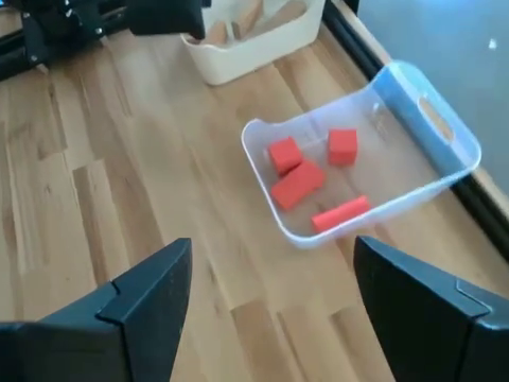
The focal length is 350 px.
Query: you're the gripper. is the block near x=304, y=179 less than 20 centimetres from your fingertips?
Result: Nope.
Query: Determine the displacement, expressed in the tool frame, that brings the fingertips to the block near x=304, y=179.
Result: Right: 5.8 centimetres, then down: 6.8 centimetres, then forward: 27.7 centimetres.
